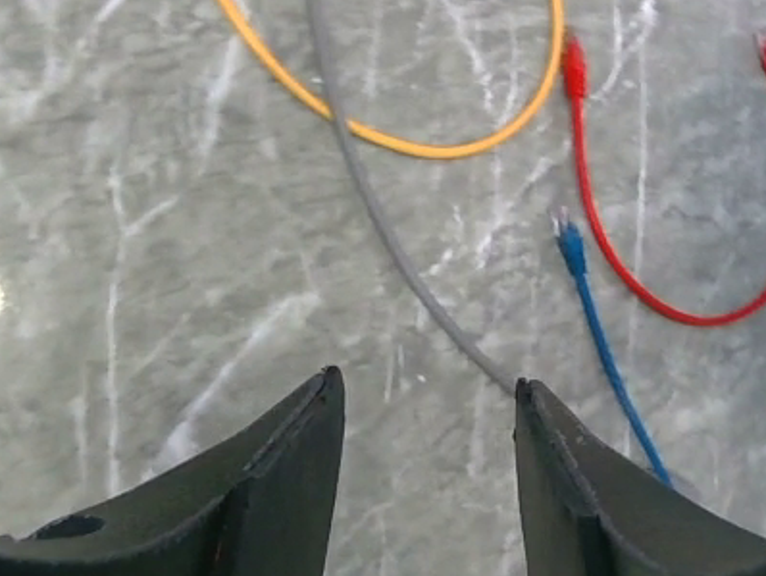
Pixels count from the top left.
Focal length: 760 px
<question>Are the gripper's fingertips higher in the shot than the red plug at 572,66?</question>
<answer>No.</answer>
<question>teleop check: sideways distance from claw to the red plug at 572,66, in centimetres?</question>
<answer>From here, 6.9 centimeters to the right.</answer>
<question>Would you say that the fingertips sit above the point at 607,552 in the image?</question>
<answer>Yes.</answer>
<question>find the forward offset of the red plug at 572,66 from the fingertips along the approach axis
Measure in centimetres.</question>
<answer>Approximately 30.6 centimeters.</answer>
